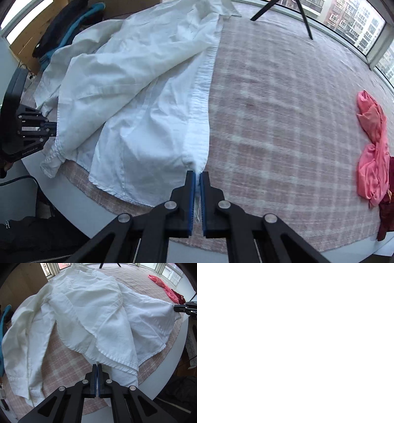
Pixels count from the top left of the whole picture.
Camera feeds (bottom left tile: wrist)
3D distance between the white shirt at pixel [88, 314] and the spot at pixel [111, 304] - 5.5 cm
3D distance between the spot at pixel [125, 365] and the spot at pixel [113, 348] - 3.3 cm
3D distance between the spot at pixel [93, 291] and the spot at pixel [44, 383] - 26.5 cm
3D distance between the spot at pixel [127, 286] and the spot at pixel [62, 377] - 46.2 cm
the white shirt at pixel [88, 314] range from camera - 13.4 cm
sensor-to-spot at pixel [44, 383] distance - 15.6 cm
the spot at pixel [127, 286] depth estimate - 26.7 cm
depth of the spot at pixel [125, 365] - 11.0 cm
